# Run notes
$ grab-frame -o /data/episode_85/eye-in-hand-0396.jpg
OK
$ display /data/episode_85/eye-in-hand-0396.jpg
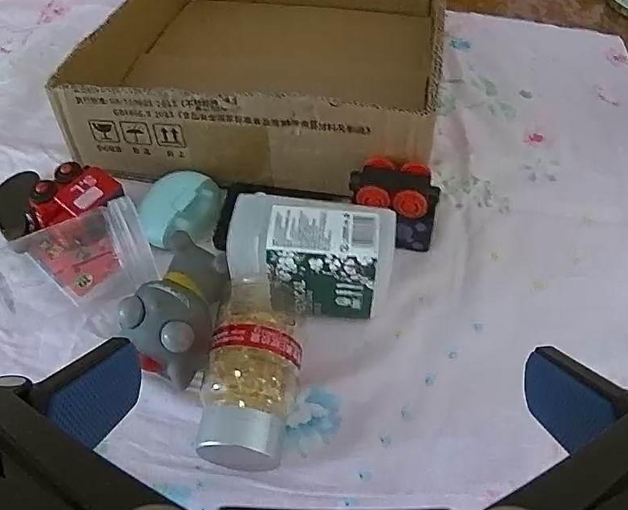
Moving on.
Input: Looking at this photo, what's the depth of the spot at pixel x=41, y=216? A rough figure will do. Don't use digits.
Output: thirty-four centimetres
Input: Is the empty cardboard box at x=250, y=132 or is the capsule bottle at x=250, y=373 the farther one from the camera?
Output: the empty cardboard box
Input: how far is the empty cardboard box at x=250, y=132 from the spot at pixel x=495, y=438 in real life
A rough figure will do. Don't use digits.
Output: twenty-two centimetres
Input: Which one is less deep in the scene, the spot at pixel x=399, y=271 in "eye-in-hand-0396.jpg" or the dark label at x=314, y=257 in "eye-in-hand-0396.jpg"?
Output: the dark label at x=314, y=257 in "eye-in-hand-0396.jpg"
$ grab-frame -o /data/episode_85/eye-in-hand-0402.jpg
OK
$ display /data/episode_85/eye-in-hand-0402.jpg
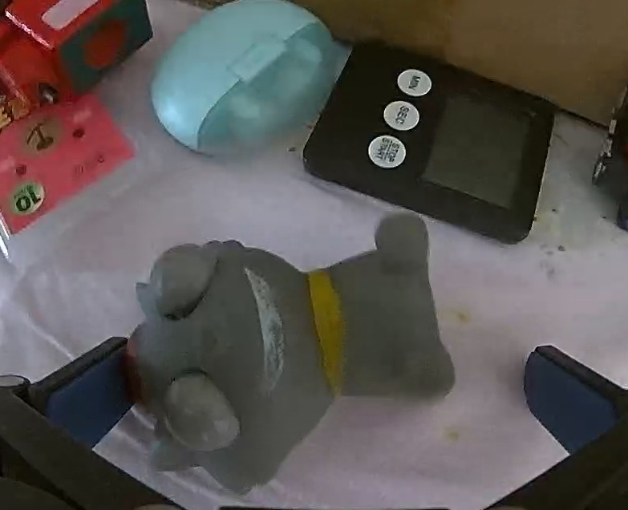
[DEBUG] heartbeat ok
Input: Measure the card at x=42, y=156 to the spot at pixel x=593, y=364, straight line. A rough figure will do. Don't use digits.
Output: seventeen centimetres
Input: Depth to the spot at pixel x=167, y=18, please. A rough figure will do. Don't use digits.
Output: twenty centimetres
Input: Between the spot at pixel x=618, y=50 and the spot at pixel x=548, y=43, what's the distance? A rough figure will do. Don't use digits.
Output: two centimetres
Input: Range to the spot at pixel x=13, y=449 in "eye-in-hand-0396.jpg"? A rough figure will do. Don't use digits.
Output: seven centimetres
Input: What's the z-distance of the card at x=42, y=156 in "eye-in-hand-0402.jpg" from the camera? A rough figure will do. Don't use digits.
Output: seventeen centimetres
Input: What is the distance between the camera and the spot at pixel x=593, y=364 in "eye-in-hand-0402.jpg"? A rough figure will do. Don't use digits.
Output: fifteen centimetres
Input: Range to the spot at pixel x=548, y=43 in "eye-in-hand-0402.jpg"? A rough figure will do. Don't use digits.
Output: fifteen centimetres
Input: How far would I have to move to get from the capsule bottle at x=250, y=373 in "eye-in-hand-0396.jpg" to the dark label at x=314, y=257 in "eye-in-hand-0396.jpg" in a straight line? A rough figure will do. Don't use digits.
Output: six centimetres
